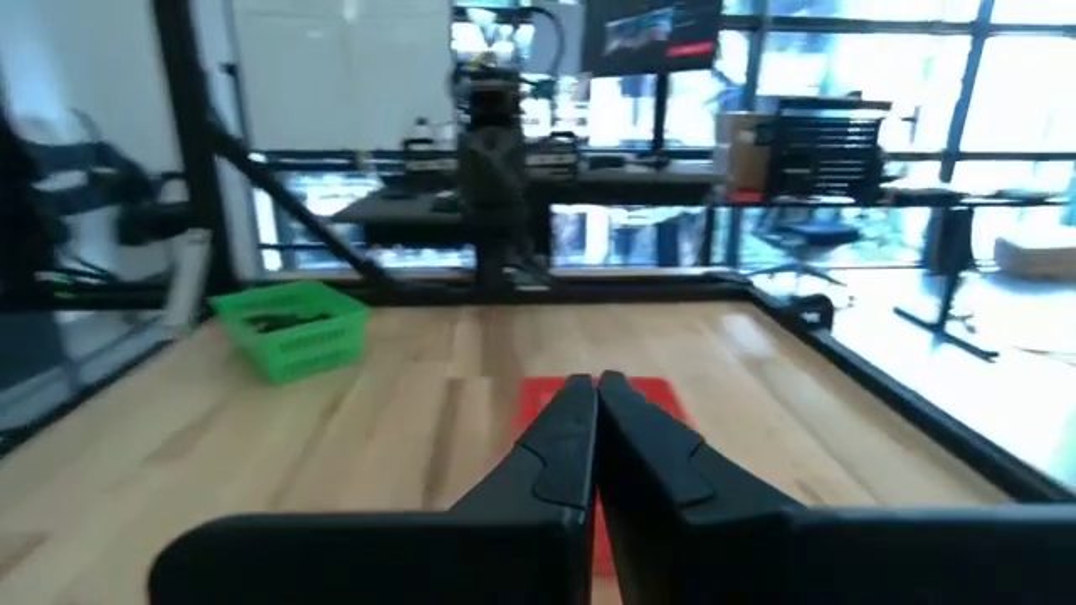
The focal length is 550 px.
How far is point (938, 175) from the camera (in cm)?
380.4
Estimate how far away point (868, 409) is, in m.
0.493
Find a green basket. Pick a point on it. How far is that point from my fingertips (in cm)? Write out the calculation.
Where the fingertips would meet: pixel (602, 396), depth ≈ 10.9 cm
Green basket: pixel (296, 352), depth ≈ 53.4 cm
Ahead = object depth - fingertip depth = 53.4 - 10.9 = 42.5 cm
Right of the fingertips ≈ -25.9 cm
Down from the fingertips ≈ 2.9 cm
Total distance = √(ahead² + right² + down²) = √(42.5² + (-25.9)² + 2.9²) = 49.9 cm
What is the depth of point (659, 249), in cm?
356.4
